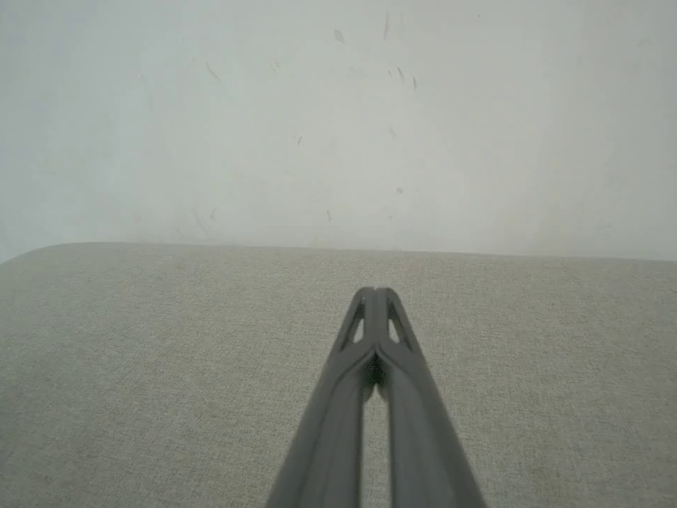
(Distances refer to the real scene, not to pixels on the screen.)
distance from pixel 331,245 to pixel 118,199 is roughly 0.440 m
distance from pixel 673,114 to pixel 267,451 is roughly 0.570 m
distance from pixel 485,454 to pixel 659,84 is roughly 0.470 m
